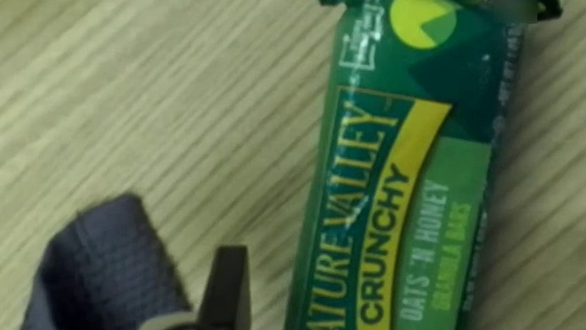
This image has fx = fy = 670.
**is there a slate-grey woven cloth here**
yes

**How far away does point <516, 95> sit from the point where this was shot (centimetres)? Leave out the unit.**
17.0

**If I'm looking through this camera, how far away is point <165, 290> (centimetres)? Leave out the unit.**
17.3

